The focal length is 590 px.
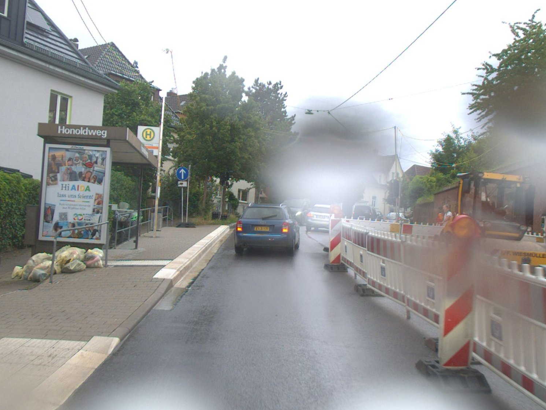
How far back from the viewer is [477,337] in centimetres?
556

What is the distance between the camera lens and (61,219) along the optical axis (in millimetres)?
11870

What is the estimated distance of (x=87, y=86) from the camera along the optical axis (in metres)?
23.3

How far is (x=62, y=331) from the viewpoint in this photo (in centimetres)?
669

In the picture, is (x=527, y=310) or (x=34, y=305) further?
(x=34, y=305)

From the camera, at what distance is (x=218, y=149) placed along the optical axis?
33.1 metres

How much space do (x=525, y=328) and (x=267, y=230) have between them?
458 inches

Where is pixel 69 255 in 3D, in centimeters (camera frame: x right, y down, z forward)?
(-385, 91, 1120)

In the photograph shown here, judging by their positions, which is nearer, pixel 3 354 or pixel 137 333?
pixel 3 354

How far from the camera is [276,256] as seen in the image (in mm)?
16651

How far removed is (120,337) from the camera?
651 centimetres

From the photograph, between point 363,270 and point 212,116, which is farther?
point 212,116

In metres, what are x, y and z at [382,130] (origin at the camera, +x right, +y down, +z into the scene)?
(6.47, -4.18, 35.17)

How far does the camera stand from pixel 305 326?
7592 mm

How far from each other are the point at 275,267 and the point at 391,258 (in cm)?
531

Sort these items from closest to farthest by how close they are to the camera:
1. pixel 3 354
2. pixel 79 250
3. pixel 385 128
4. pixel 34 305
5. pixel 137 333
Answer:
pixel 3 354 → pixel 137 333 → pixel 34 305 → pixel 79 250 → pixel 385 128

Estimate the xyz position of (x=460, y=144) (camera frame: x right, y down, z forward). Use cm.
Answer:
(1295, -397, 4099)

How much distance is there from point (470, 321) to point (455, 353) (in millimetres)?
307

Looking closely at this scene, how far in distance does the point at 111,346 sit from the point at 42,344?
2.28 ft

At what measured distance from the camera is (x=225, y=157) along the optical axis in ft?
105

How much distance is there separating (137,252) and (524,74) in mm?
34514

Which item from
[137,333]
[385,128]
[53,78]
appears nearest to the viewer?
[137,333]

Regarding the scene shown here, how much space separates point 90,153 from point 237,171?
26950mm
